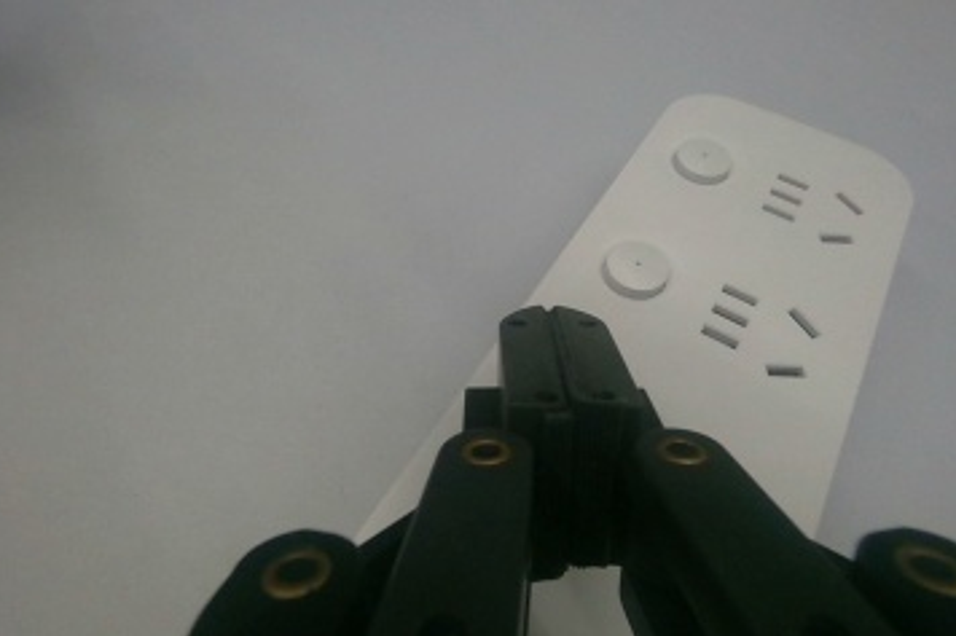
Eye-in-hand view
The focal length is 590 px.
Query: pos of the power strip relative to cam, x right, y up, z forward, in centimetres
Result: (5.7, 1.6, 13.4)
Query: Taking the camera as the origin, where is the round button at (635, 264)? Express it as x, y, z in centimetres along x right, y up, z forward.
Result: (3.4, 1.3, 12.9)
